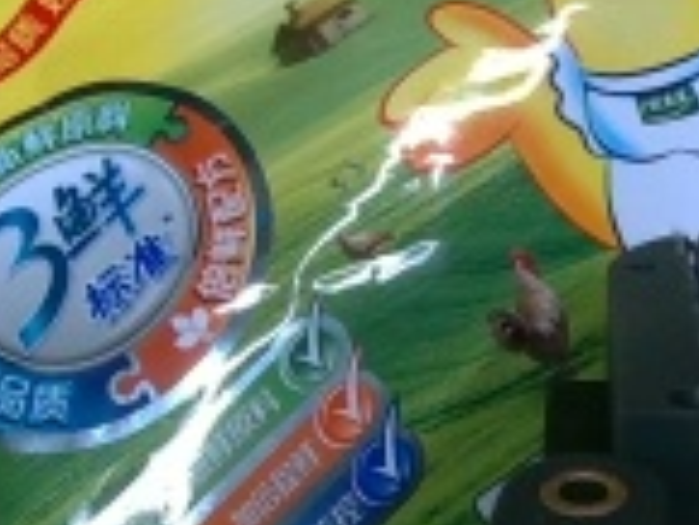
Taking depth into account, the point at (368, 281) and the point at (508, 199) are 1.7 cm apart.
The pouch at (301, 45) is at a depth of 12.2 cm.
The point at (368, 281) sits 11.1 cm from the camera.
The point at (566, 354) is at a depth of 10.5 cm.
The range from the camera to the point at (12, 406) is 11.8 cm.
